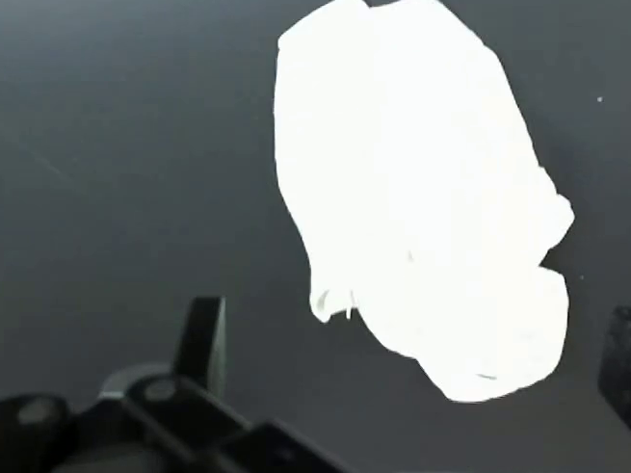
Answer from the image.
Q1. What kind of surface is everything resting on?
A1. a plain dark grey surface

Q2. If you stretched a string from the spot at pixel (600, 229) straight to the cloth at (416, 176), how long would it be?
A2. 120 millimeters

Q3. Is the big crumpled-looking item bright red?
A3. No, it's white.

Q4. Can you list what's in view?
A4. an overexposed white item, possibly cloth or a bag, and black gripper parts

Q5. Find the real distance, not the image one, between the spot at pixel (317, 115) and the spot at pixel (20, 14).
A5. 226 millimeters

